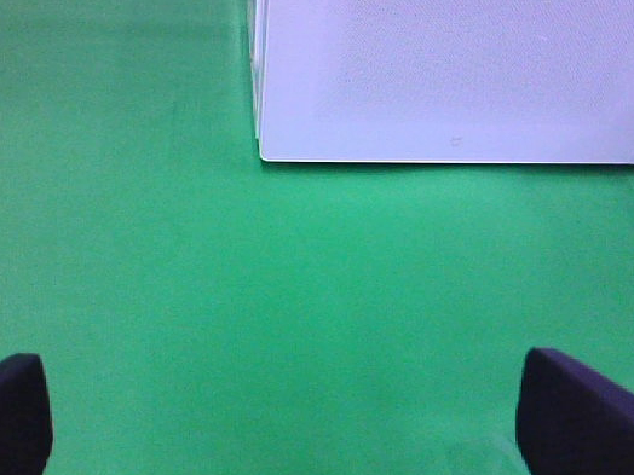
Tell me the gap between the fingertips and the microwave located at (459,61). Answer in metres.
0.392 m

